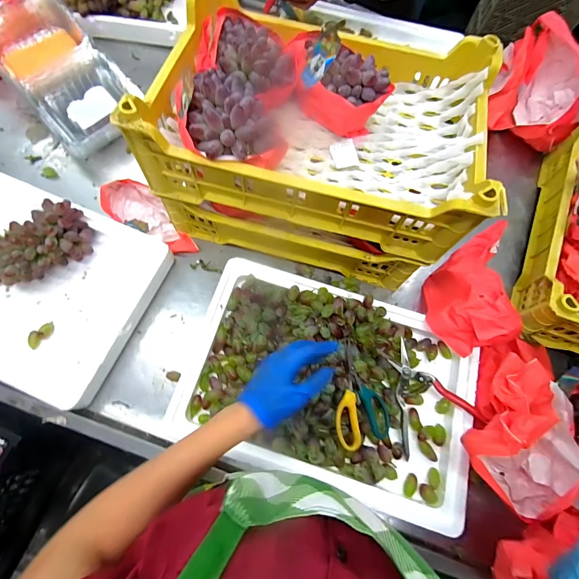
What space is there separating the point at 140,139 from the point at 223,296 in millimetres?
264

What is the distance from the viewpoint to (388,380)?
1.763 ft

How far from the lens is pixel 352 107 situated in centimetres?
43.5

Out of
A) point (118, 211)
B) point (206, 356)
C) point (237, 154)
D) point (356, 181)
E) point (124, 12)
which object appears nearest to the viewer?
point (237, 154)

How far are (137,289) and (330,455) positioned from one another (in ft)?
1.342

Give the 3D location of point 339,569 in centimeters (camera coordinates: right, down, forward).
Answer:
(3.2, 18.3, 21.8)

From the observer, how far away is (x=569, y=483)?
0.416 m

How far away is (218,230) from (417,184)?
349 mm

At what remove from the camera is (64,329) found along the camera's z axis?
527mm

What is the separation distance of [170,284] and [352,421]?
389 millimetres

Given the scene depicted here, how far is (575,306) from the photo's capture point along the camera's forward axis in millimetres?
472

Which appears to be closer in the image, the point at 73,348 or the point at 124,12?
the point at 73,348

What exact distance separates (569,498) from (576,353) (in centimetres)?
26.2

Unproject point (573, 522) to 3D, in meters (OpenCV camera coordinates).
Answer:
(0.376, 0.308, 0.449)

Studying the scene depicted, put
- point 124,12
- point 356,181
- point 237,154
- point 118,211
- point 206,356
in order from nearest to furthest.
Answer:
point 237,154, point 356,181, point 206,356, point 118,211, point 124,12

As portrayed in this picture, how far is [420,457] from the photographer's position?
517 millimetres

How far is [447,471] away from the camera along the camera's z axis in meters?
0.496

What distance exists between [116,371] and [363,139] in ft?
1.808

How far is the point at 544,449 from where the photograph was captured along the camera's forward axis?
1.469 feet

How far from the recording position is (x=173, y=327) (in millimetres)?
562

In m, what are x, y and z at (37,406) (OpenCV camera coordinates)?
(-0.385, 0.177, 0.479)

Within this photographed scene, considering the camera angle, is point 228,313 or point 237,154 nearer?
point 237,154
